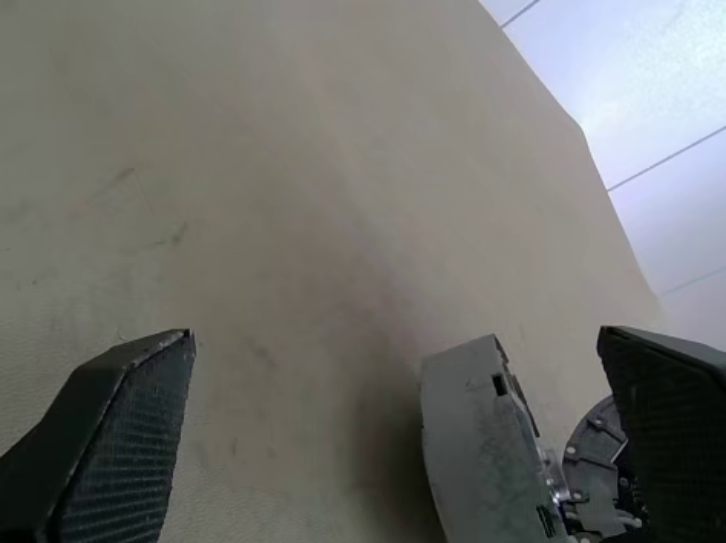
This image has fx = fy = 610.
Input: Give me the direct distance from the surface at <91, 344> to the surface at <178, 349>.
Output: approx. 0.055 metres
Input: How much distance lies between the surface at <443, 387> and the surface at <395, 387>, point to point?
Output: approx. 0.034 metres
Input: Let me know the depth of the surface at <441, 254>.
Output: approx. 0.318 metres
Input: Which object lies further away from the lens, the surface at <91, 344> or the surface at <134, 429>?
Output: the surface at <91, 344>
